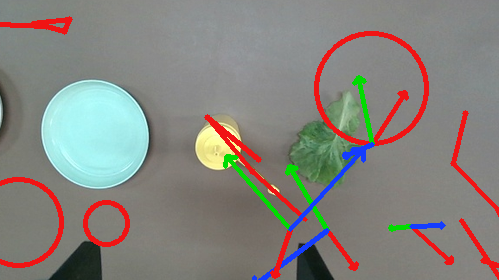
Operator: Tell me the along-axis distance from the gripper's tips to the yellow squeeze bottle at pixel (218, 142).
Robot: 28.4 centimetres
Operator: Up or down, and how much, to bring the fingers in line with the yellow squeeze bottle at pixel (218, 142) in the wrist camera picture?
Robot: up: 1.1 centimetres
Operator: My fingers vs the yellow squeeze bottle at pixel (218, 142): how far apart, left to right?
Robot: right: 0.6 centimetres
